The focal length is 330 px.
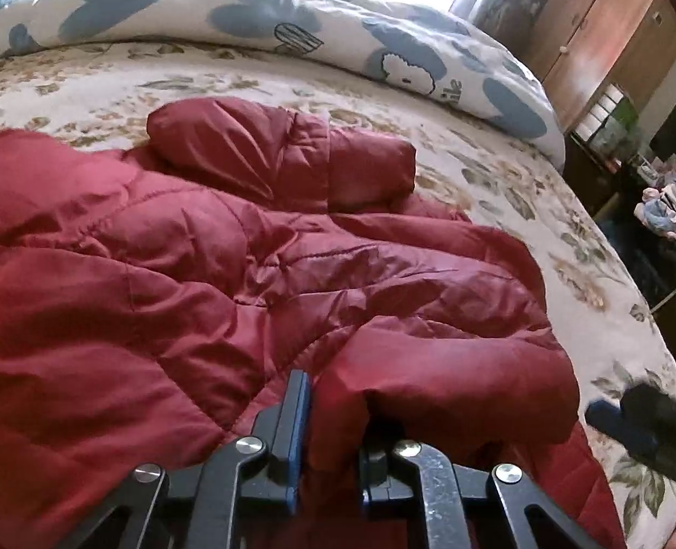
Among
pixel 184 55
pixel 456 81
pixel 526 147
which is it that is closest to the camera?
pixel 184 55

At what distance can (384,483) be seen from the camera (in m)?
0.065

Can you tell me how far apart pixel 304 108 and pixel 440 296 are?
0.408 metres

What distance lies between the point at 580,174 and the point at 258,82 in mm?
1914

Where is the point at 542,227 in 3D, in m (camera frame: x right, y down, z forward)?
(0.372, -0.092, 0.524)

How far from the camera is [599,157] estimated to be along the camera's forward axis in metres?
1.398

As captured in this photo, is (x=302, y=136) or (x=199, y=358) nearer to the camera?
(x=199, y=358)

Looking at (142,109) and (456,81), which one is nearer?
(142,109)

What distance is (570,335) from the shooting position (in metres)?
0.346

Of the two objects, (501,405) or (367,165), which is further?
(367,165)

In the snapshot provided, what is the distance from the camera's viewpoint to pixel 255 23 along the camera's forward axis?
0.510 metres

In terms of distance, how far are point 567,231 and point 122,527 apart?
0.747 m

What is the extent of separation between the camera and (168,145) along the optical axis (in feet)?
0.746

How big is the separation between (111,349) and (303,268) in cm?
9.1

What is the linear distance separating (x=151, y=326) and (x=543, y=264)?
500 millimetres

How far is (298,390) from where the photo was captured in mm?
91

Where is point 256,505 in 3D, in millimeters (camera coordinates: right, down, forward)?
(-17, 48, 57)

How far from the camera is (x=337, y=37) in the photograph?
1.894 ft

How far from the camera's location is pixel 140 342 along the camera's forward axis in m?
0.107

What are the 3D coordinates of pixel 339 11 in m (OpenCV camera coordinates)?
(0.009, -0.593, 0.582)

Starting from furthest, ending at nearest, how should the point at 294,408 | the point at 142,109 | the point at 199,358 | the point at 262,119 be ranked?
the point at 142,109
the point at 262,119
the point at 199,358
the point at 294,408

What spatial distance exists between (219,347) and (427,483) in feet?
0.293

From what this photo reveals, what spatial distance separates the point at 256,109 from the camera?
10.83 inches
